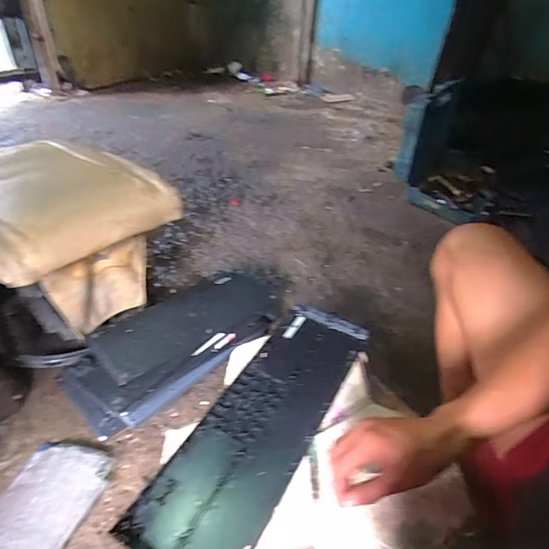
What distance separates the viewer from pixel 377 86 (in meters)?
2.57

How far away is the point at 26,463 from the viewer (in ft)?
2.19

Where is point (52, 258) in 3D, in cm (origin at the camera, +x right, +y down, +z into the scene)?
(-39.3, -2.4, 68.2)

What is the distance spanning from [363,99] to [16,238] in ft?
8.01

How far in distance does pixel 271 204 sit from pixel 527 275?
119.7 cm

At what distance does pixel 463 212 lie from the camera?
5.033 ft

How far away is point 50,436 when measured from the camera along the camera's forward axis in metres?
0.73

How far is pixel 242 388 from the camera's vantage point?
0.56m

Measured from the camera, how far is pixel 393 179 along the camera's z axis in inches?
69.58

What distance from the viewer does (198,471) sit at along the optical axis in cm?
44.9

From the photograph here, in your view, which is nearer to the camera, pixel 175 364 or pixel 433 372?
pixel 175 364

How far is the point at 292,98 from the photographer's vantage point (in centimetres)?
271.7

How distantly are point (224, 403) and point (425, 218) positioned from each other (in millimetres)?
1250

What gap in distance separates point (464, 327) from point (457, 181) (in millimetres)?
1266

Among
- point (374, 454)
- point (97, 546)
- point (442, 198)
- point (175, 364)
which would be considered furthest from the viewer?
point (442, 198)

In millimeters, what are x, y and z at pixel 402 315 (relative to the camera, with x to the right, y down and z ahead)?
(366, 125, 1105)

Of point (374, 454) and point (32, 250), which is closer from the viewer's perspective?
point (374, 454)

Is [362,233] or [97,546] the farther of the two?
[362,233]

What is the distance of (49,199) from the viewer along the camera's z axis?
29.89 inches

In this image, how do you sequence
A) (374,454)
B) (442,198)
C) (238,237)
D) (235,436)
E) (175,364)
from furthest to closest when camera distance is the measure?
(442,198)
(238,237)
(175,364)
(235,436)
(374,454)

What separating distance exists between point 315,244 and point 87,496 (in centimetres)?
102.5

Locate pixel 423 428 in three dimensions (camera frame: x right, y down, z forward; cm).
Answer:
(15.3, 16.0, 38.2)

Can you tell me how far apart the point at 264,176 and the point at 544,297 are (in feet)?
4.67
